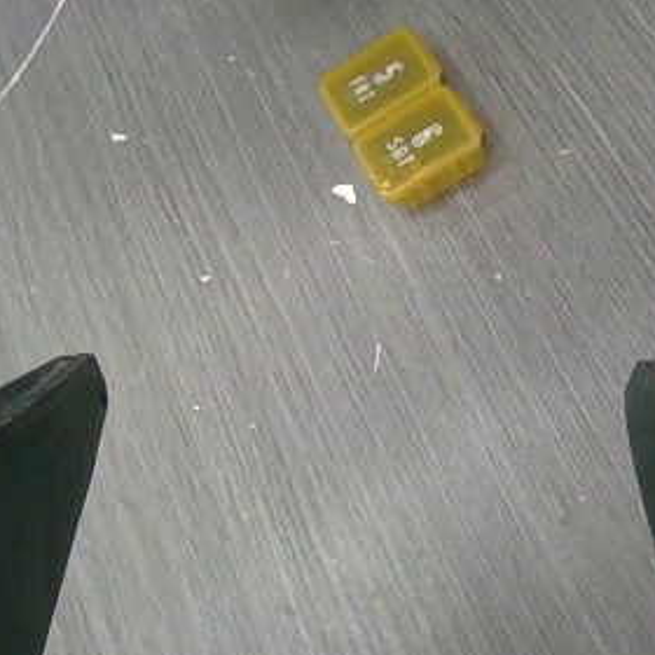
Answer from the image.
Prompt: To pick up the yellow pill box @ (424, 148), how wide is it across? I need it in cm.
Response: Approx. 4.1 centimetres

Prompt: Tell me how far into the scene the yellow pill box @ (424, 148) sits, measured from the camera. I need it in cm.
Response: Approx. 31.5 centimetres

